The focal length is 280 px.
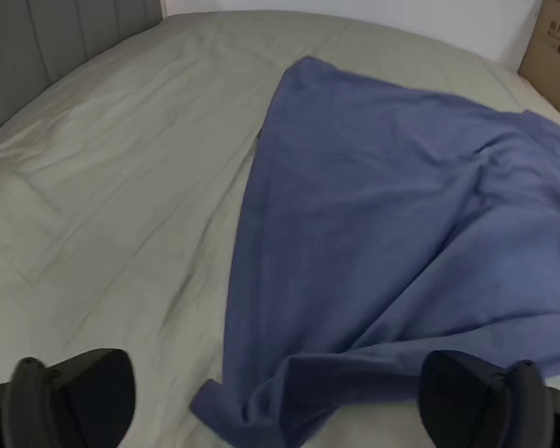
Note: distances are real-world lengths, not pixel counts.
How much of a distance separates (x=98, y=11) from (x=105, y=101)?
0.470 meters

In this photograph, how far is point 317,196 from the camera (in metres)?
0.229

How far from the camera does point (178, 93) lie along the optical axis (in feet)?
1.146

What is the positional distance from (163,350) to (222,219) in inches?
4.15

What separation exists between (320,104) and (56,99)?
1.562 feet

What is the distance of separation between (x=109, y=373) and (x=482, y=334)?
19.7cm

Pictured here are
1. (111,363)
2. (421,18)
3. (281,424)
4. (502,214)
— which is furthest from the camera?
(421,18)

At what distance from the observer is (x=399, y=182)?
0.244 metres

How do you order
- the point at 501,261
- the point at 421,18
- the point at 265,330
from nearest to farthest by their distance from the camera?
the point at 265,330
the point at 501,261
the point at 421,18

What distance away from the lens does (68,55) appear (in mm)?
463

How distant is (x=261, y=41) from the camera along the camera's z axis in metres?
0.520

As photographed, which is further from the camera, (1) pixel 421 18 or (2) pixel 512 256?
(1) pixel 421 18

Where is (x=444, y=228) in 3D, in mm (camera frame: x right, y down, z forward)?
(135, 4, 203)

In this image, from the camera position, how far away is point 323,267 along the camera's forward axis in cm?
18.5

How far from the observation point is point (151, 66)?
1.409ft

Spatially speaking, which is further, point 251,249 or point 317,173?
point 317,173

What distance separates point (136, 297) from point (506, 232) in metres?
0.307

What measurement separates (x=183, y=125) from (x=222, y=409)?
0.937 feet

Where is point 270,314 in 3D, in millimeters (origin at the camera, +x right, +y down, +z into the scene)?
(-6, 55, 163)

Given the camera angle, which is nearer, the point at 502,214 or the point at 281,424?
the point at 281,424

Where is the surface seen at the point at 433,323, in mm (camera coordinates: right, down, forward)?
(101, 65, 157)

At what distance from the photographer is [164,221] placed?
209 mm

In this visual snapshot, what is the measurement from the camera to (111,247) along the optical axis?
19.1 centimetres
